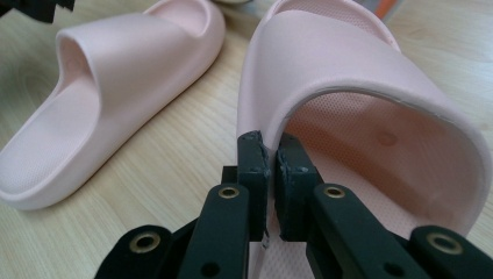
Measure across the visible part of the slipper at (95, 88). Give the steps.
Actual size ≈ 9.4 cm
Opposite edges: (57, 47), (134, 131)
Size in pixels = √((134 - 57)² + (131 - 47)²) = 114 px
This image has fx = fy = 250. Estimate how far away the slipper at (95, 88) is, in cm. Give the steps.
Distance from the camera = focal length × actual size / size in pixels = 250 × 9.4 / 114 = 20.6 cm
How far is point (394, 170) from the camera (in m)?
0.135
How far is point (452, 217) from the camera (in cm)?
10.4
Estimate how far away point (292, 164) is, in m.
0.079
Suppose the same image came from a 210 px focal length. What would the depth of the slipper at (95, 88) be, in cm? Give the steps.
Distance from the camera = focal length × actual size / size in pixels = 210 × 9.4 / 114 = 17.3 cm
